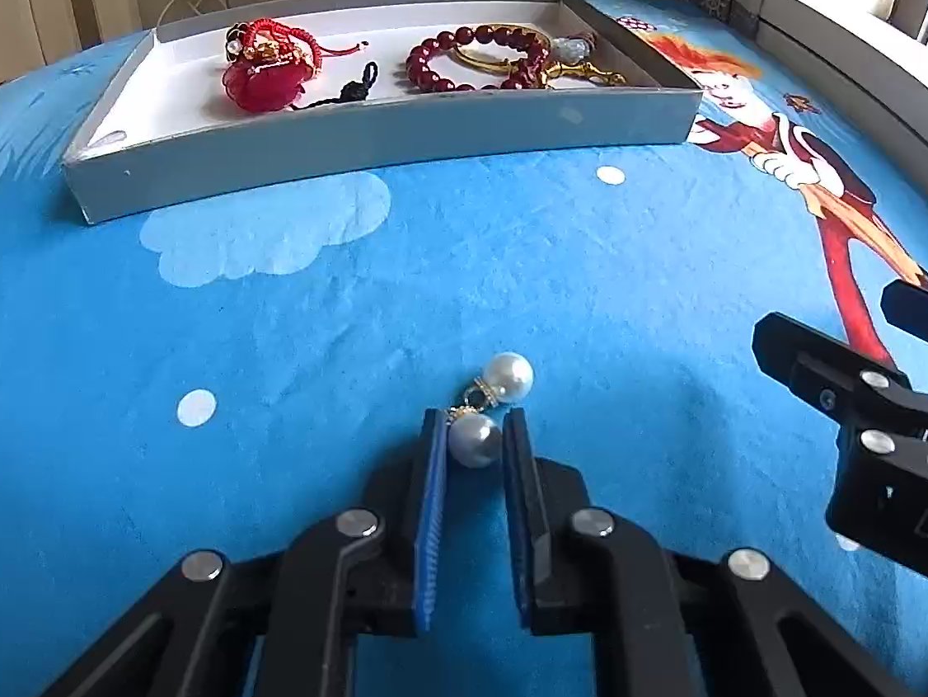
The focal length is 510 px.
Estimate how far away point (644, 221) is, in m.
0.194
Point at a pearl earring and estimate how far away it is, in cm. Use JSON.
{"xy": [507, 379], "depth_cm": 13.2}
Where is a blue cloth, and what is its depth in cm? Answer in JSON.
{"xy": [95, 405], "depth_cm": 12.3}
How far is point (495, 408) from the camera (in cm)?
13.5
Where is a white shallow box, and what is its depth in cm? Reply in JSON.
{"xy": [163, 137], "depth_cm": 15.6}
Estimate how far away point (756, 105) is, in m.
0.289
